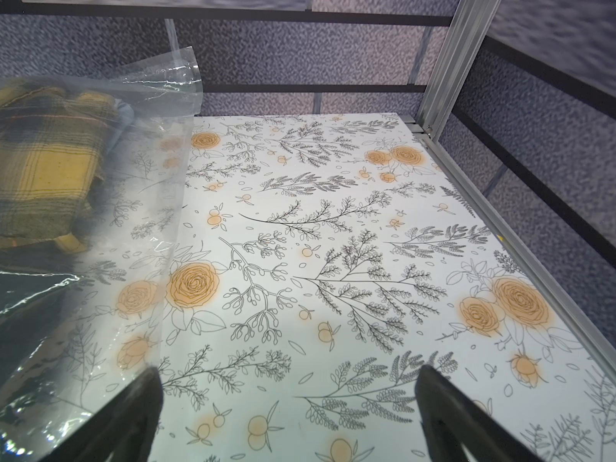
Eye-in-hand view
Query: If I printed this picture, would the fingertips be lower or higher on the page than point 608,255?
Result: In the picture, the fingertips appear lower than point 608,255.
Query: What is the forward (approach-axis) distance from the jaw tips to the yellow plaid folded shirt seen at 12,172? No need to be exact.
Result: 5 inches along the approach axis.
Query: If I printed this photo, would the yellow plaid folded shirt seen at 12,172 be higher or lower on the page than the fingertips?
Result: In the photo, the yellow plaid folded shirt seen at 12,172 appears higher than the fingertips.
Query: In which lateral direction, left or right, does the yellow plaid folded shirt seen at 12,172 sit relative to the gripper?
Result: Pretty sure it's left.
